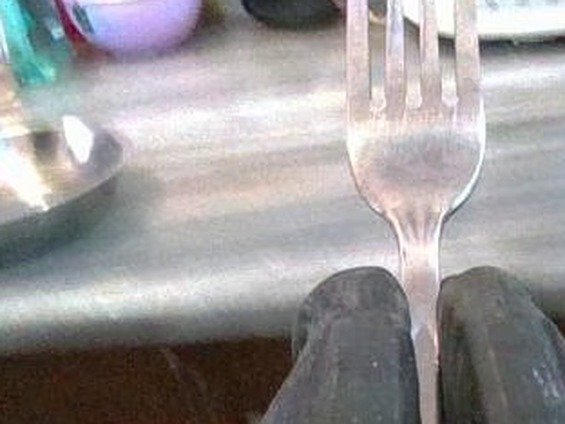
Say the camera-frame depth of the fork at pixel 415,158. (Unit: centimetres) Roughly 12.2 centimetres from the viewpoint.
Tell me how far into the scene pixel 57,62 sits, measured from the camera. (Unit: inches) About 29.0 inches from the camera.
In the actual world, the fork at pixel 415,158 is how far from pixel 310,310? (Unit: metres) About 0.041 metres, straight-line.
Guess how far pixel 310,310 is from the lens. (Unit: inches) 3.6 inches, roughly.
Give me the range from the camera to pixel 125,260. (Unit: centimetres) 36.3 centimetres.
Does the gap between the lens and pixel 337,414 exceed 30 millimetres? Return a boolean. true
